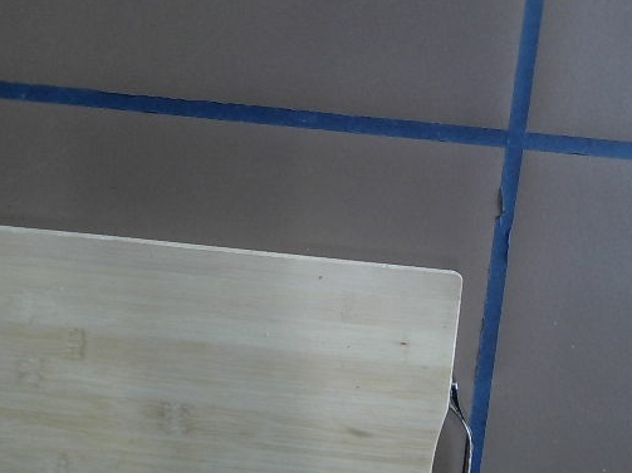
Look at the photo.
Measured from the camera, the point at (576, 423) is 0.346 m away.
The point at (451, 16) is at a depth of 0.338 m.
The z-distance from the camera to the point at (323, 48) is 0.343 m.
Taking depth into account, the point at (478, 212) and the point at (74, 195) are 0.241 m apart.
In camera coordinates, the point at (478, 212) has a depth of 0.342 m.
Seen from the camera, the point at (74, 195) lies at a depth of 0.354 m.
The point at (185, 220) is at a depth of 0.351 m.
